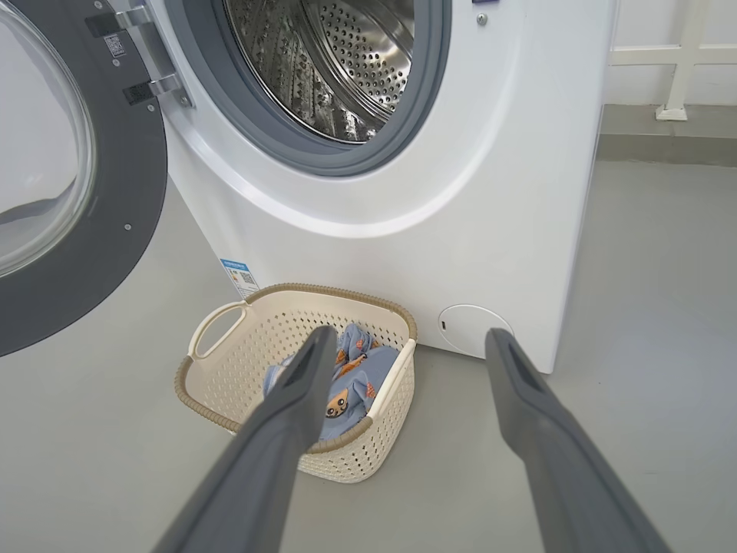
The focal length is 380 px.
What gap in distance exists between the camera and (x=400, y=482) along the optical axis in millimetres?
441

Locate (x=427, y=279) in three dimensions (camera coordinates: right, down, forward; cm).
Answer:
(7.4, 0.5, 47.5)

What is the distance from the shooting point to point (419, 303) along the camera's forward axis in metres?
0.512

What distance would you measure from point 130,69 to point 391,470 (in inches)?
21.81

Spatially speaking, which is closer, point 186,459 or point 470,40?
point 470,40

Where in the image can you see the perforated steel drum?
[326,70]

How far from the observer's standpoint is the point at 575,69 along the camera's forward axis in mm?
263

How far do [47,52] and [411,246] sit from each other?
413 mm

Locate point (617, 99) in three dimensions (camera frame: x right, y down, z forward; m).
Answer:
(0.649, -0.464, 0.926)

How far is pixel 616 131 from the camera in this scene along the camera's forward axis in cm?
86.4

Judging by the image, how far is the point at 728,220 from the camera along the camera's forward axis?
0.655m

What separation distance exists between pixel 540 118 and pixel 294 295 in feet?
1.363

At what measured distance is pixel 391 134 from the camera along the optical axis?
0.389m

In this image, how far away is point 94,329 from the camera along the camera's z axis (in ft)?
2.749

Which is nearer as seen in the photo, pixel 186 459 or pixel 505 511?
pixel 505 511

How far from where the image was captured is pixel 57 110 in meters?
0.405

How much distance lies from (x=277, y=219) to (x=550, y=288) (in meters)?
0.366

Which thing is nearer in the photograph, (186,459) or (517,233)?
(517,233)
